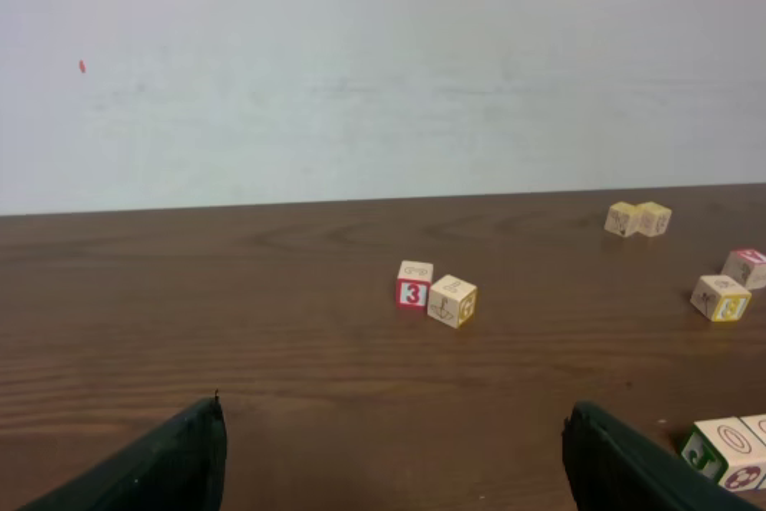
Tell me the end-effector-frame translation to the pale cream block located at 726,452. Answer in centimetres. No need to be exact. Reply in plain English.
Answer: In the end effector's own frame, reaching the pale cream block located at 726,452 takes a move of 19 cm to the right, 14 cm down and 11 cm forward.
